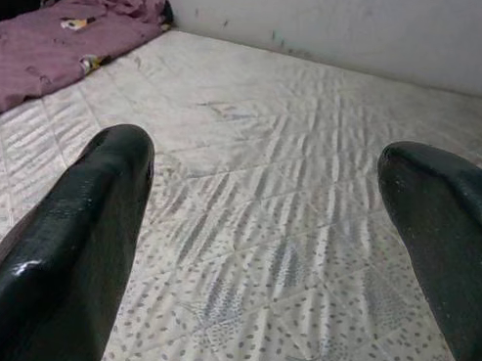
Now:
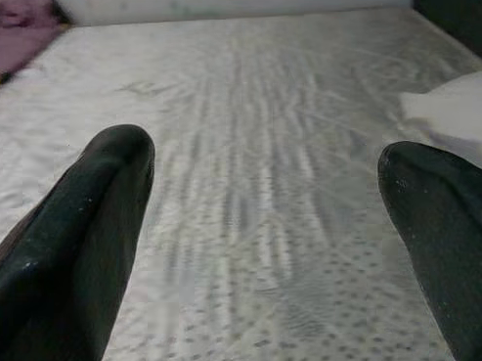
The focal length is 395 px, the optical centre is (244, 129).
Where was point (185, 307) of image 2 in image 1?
[215, 347]
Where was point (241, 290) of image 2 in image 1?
[274, 349]
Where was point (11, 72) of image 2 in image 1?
[111, 57]
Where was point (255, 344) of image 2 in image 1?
out of view
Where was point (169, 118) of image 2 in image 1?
[241, 148]
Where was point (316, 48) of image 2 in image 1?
[400, 119]
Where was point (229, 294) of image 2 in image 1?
[260, 350]
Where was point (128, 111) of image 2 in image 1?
[204, 128]
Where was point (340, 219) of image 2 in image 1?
[388, 311]
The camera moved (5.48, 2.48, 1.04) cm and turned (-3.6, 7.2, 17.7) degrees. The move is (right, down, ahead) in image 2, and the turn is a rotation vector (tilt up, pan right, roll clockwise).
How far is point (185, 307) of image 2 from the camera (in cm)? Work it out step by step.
Same point in image 1: (215, 347)
Lens distortion: small
Corrected for the turn = (215, 347) rotated by (3.6, -7.2, -17.7) degrees = (230, 323)
Shift in x = 230 − 185 = 45 px
Pixels from centre = 230 − 244 = -14 px
Depth = (focal length × move right − pixels from centre × move ahead) ÷ shift = (395 × 5.48 − (-14) × 1.04) ÷ 45 = (2164.6 − (-14.56)) ÷ 45 = 2179.16 ÷ 45 = 48.4 cm
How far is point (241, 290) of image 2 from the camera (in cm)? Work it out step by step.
Same point in image 1: (274, 349)
Lens distortion: small
Corrected for the turn = (274, 349) rotated by (3.6, -7.2, -17.7) degrees = (284, 305)
Shift in x = 284 − 241 = 43 px
Pixels from centre = 284 − 244 = 40 px
Depth = (focal length × move right − pixels from centre × move ahead) ÷ shift = (395 × 5.48 − 40 × 1.04) ÷ 43 = (2164.6 − 41.6) ÷ 43 = 2123 ÷ 43 = 49.4 cm
